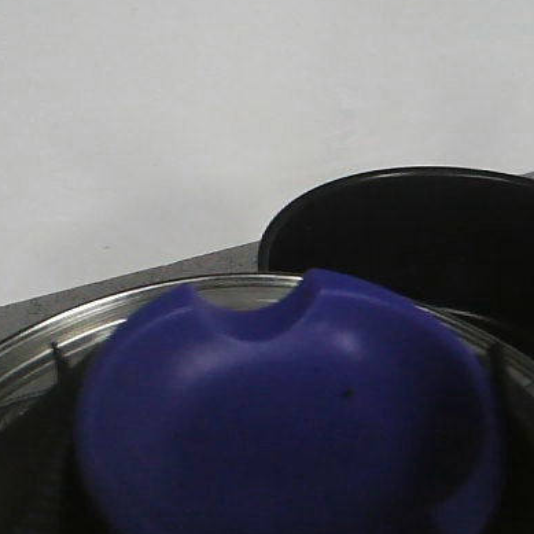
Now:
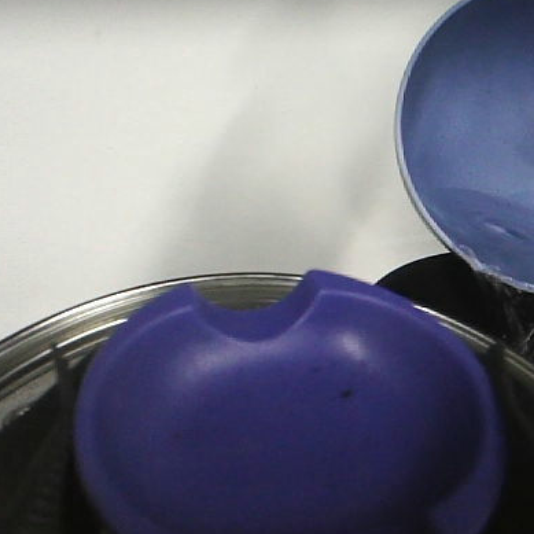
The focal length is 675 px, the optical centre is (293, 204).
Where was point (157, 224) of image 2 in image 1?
[40, 177]
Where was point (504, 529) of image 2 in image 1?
on the gripper
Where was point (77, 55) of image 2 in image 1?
out of view
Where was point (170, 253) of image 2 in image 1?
[60, 208]
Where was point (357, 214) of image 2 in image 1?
[261, 152]
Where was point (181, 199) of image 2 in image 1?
[66, 148]
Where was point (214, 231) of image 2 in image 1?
[107, 180]
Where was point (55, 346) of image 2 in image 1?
on the gripper
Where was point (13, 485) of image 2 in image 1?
on the gripper
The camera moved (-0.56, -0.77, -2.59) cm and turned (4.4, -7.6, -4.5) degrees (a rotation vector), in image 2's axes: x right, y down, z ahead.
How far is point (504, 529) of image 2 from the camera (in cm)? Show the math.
Same point in image 1: it moves with the camera, so can't triangulate
Depth ≈ 10.5 cm
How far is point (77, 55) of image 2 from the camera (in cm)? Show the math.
Same point in image 1: out of view, so can't triangulate
Depth ≈ 41.7 cm
